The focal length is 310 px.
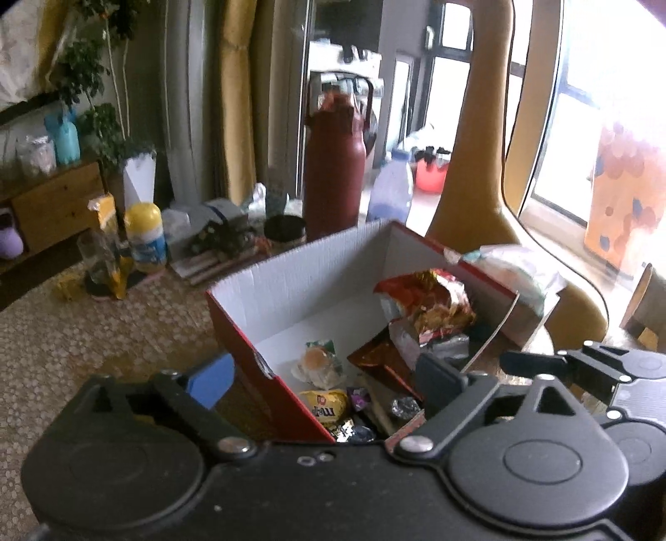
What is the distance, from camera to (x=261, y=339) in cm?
36.7

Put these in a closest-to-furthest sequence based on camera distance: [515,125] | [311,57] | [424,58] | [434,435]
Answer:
1. [434,435]
2. [515,125]
3. [311,57]
4. [424,58]

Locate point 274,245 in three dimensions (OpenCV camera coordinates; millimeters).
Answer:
(-72, -52, 422)

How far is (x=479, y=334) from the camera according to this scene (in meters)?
0.337

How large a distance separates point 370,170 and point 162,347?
2014 millimetres

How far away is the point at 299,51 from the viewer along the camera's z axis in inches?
44.47

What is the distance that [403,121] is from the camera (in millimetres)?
2225

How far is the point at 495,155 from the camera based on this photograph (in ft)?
2.136

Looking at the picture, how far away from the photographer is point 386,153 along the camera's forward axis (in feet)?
7.282

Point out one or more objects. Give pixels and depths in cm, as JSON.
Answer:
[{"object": "table", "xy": [83, 333], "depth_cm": 34.0}]

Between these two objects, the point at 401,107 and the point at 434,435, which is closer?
the point at 434,435

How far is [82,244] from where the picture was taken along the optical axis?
1.229 feet

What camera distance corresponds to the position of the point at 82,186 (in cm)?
107.0

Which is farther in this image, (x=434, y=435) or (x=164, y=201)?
(x=164, y=201)

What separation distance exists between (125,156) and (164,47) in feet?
1.913

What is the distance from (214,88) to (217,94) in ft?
0.126

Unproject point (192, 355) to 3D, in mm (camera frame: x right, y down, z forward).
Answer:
(-163, 86, 344)

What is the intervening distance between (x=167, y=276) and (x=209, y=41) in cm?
134.3
